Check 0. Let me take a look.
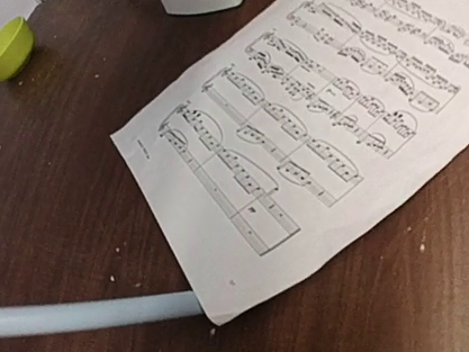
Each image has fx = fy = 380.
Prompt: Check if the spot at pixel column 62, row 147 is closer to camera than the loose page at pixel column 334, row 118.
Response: no

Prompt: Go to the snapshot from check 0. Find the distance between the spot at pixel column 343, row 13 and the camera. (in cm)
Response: 27.5 cm

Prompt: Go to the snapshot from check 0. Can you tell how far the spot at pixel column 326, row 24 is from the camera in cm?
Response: 27.7 cm

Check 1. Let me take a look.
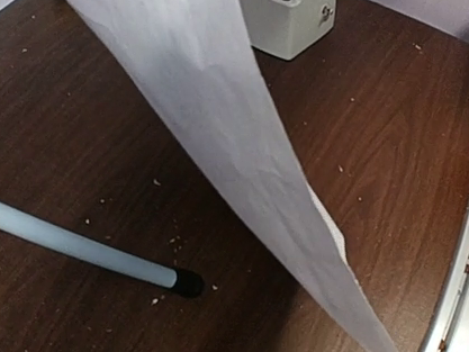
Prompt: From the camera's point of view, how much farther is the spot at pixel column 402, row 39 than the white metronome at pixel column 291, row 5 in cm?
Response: 7.6 cm

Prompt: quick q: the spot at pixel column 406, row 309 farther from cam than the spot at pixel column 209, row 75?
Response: yes

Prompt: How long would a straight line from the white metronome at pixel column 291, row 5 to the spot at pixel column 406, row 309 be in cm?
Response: 29.6 cm

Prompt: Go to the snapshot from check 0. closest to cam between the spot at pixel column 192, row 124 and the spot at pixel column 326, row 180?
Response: the spot at pixel column 326, row 180

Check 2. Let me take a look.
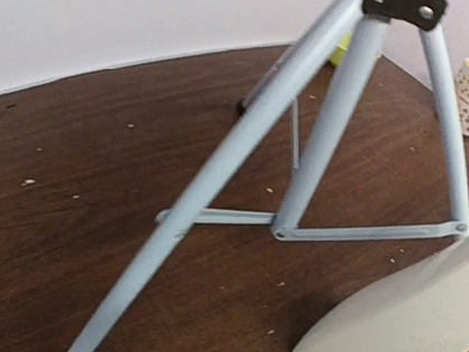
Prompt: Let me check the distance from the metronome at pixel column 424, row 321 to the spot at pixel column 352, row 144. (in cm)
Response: 35.3 cm

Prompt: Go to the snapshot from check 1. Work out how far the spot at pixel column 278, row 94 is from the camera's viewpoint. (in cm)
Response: 37.1 cm

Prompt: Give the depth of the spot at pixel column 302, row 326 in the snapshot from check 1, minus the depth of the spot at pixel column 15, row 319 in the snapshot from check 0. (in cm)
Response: 11.0 cm

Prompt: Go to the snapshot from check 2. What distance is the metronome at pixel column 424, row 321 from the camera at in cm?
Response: 17.3 cm

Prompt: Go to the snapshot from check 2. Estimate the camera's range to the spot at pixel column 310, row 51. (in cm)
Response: 16.8 cm

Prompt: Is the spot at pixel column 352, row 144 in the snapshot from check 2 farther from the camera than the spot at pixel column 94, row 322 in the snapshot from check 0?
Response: yes

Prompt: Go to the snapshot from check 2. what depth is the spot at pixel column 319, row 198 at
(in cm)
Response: 41.2 cm

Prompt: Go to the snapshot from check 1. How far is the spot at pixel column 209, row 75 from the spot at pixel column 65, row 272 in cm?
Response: 22.7 cm

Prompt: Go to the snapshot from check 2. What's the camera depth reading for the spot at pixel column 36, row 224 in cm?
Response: 31.4 cm

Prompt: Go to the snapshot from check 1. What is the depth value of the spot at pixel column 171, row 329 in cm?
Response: 24.9 cm

